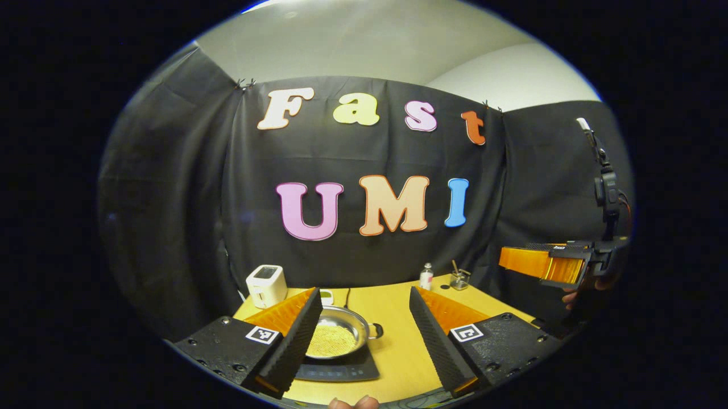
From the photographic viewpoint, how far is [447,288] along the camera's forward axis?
0.758 meters

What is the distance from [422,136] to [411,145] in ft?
0.309

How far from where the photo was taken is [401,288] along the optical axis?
0.824 metres

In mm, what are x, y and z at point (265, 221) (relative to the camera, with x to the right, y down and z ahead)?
(-461, 74, 766)

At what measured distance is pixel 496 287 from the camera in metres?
0.839

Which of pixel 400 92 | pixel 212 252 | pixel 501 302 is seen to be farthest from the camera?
pixel 400 92

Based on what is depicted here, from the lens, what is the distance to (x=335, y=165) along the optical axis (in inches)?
31.67

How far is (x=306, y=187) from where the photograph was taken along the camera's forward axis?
78.8 cm

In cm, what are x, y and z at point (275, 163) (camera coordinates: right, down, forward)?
(-41.6, -23.6, 76.3)

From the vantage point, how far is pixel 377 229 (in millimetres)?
827

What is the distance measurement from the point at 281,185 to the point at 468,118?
115.3 centimetres

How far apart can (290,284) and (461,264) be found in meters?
0.969

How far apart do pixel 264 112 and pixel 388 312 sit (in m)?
1.242

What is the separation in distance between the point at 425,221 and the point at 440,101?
0.831 meters

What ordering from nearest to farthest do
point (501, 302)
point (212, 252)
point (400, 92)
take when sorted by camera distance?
point (501, 302), point (212, 252), point (400, 92)

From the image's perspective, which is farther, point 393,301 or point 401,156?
point 401,156

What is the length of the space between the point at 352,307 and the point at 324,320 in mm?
198

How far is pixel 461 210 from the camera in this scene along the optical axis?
885 millimetres

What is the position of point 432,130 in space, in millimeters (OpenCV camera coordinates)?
(370, -469, 853)

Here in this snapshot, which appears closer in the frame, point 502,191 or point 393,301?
point 393,301

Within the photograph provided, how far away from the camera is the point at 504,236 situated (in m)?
0.848

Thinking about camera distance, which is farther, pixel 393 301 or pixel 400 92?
pixel 400 92

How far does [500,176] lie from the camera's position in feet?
2.976
